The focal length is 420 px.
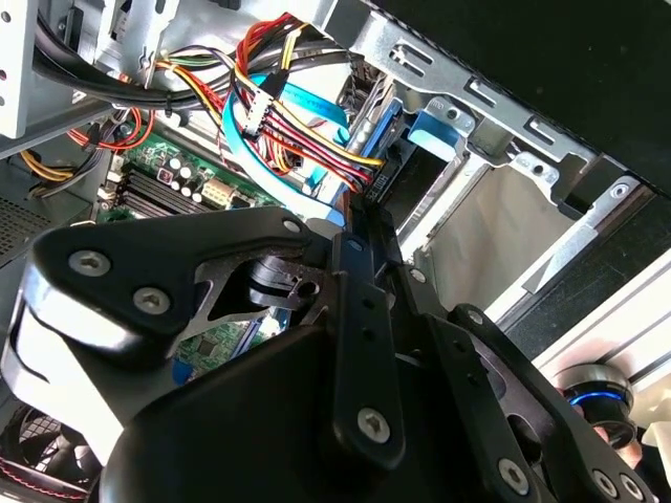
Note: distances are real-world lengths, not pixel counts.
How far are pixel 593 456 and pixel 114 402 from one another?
0.091 metres

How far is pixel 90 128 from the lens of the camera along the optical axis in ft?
0.891

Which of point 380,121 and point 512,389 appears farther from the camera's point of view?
point 380,121

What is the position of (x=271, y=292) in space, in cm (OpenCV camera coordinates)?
(-1.7, 1.2, 11.1)

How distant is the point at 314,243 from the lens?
119 mm

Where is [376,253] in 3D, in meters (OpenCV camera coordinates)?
(0.014, 0.001, 0.133)

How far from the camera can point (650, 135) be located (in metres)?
0.117

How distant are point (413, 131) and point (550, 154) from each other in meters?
0.043

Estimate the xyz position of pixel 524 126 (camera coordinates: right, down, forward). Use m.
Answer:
(0.058, -0.037, 0.125)

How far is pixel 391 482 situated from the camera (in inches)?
2.54

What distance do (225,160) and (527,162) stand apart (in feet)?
0.761

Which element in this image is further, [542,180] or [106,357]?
[542,180]

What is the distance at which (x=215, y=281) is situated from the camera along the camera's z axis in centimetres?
9.5

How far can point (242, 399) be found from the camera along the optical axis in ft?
0.222

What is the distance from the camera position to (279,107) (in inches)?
5.37

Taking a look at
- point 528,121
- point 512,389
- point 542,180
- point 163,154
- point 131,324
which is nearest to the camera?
point 131,324

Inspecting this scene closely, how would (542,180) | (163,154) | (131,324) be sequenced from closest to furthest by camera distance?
(131,324) → (542,180) → (163,154)

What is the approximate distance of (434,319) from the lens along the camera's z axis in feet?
0.332

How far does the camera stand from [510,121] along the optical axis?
125 mm

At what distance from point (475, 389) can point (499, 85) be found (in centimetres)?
8.3

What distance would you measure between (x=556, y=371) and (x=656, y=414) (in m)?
0.333

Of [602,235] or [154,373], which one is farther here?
[602,235]

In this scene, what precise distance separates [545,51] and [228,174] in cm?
24.8
